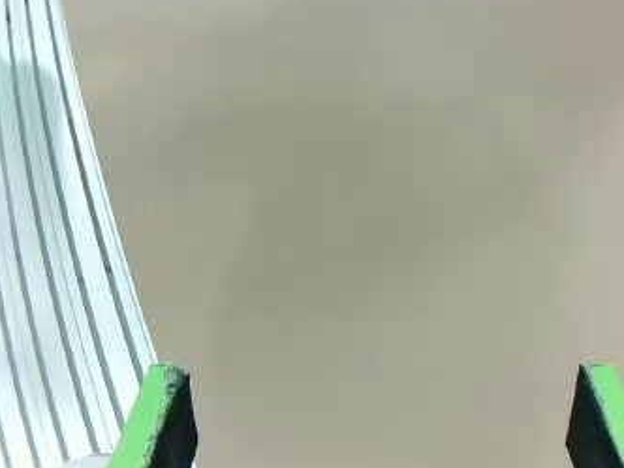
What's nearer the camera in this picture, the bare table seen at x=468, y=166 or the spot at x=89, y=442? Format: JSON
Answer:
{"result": "bare table seen at x=468, y=166"}
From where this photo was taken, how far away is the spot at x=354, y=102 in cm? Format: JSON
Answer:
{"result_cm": 52.3}
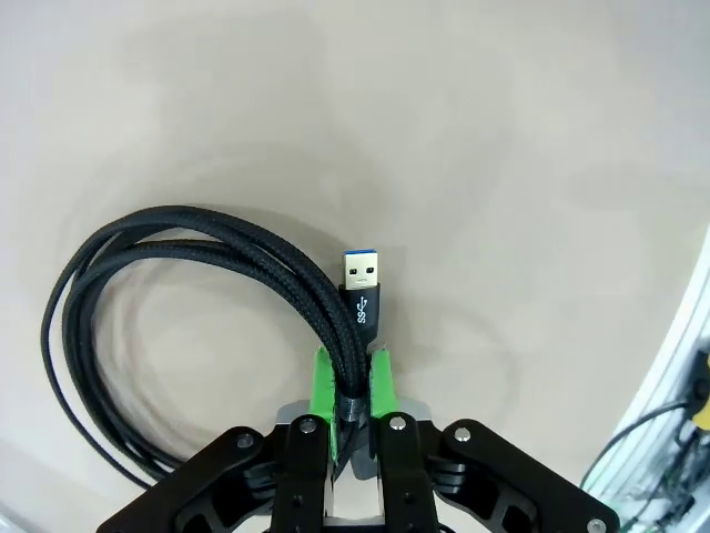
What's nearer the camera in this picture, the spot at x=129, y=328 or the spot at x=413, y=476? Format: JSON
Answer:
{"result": "spot at x=413, y=476"}
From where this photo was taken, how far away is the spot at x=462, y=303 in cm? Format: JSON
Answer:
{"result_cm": 15.5}
